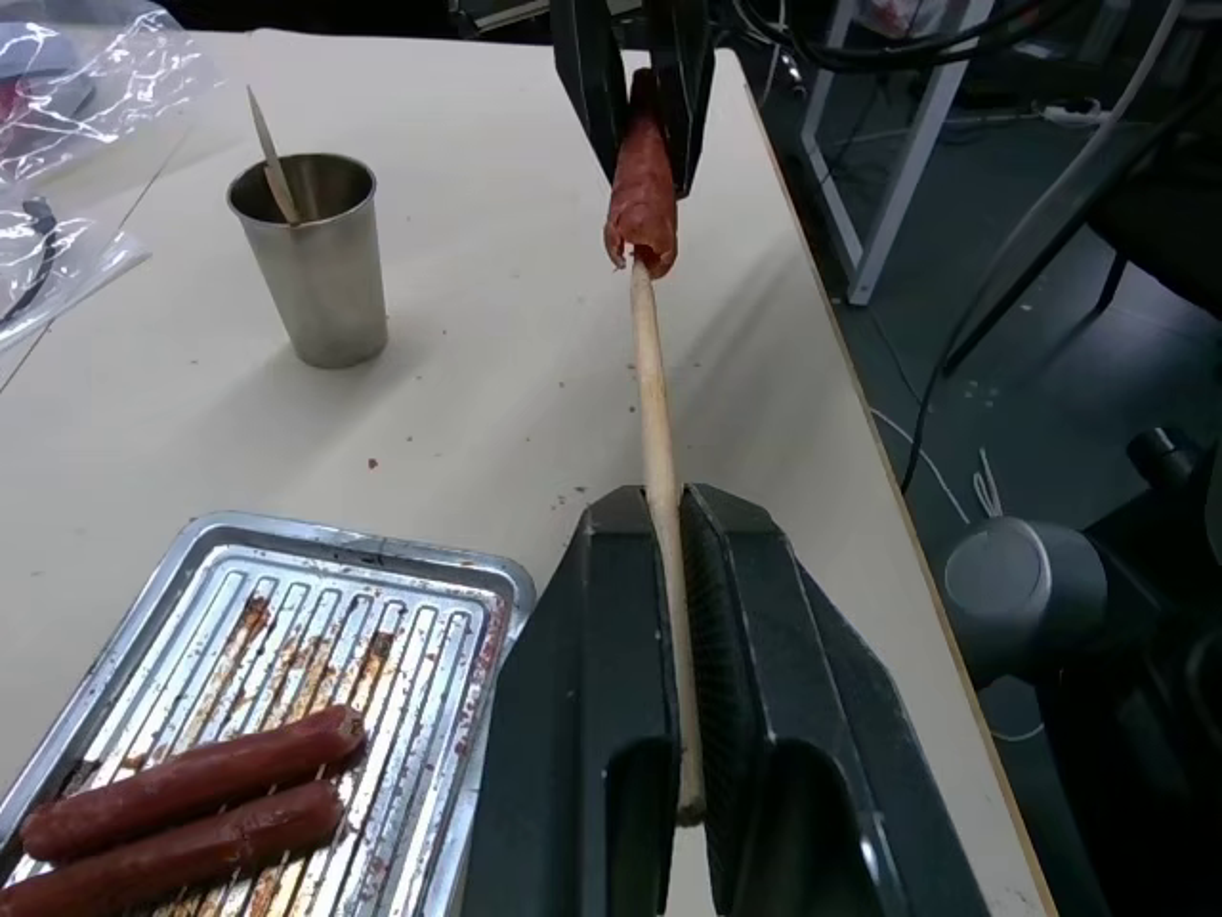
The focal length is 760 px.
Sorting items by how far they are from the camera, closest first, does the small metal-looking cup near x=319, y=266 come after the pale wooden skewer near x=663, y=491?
yes
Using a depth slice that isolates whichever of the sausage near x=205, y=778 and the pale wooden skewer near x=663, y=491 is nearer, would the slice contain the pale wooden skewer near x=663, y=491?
yes
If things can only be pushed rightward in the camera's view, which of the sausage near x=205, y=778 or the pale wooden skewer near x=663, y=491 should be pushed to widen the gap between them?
the pale wooden skewer
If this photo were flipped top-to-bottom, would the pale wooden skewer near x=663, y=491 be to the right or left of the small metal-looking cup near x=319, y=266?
right
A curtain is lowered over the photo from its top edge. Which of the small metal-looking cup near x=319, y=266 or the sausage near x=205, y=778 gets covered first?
the small metal-looking cup
